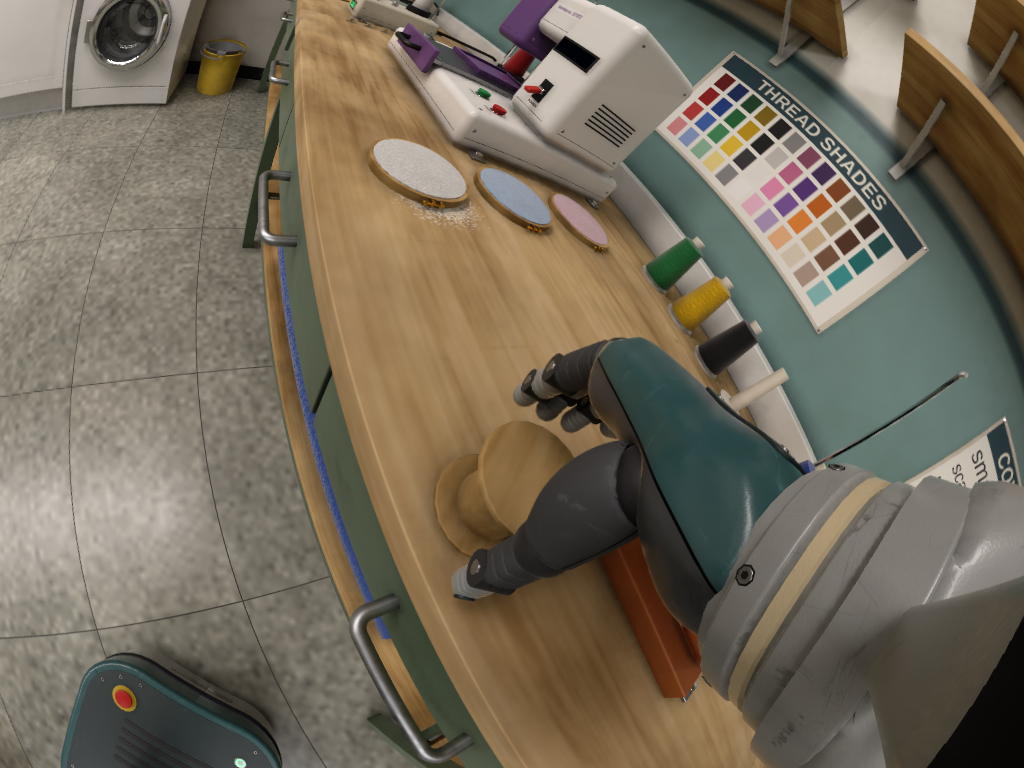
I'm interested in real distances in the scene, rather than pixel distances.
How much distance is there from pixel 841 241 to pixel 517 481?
0.757 m

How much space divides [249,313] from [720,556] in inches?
50.17

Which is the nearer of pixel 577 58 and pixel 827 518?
pixel 827 518

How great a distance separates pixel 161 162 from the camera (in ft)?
3.069

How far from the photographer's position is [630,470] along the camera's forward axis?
0.305ft

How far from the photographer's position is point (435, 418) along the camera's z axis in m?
0.223

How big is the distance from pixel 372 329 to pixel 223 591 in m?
0.845

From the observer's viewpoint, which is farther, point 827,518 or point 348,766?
point 348,766

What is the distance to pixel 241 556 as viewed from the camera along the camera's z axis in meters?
0.680

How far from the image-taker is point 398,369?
0.224 m

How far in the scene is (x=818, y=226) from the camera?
20.73 inches

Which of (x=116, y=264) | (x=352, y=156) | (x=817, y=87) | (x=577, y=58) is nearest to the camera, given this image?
(x=352, y=156)

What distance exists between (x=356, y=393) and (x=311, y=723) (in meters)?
0.922

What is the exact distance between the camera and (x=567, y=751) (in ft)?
0.487

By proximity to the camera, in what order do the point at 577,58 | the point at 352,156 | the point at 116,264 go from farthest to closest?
the point at 116,264 → the point at 577,58 → the point at 352,156

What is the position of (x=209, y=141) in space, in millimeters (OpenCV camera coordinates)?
(-1389, -1114, 1137)

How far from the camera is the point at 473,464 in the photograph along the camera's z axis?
8.56 inches

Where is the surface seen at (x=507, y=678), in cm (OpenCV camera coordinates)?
(-0.2, 15.3, 16.1)

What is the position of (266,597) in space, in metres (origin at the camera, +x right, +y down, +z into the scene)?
(-0.563, 0.490, 0.668)

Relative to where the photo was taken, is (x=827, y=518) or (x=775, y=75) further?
(x=775, y=75)

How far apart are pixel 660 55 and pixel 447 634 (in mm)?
680

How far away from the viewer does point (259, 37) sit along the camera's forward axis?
1294mm

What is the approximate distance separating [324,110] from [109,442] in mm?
920
